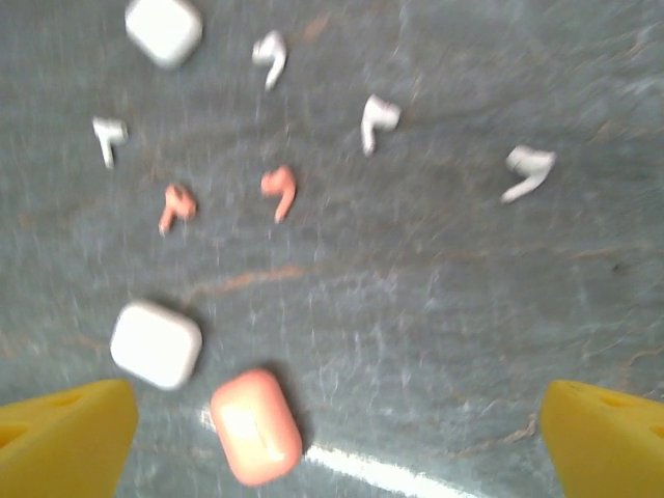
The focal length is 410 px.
Operator: How far should the hand move laterally to line up with the pink earbuds?
Robot: left 3.7 cm
Operator: how far the white case @ (155,343) from gripper fingers
Robot: 19.7 cm
Operator: How far in the gripper's pointing direction does the pink earbuds lie beyond the fingertips?
Robot: 17.7 cm
Operator: In the gripper frame, where vertically is the pink case @ (256,426) compared with the gripper's line of pointing?
Robot: down 11.7 cm
Operator: how much do we shift the wrist sideways to center the fingers on the pink case @ (256,426)
Robot: left 4.5 cm
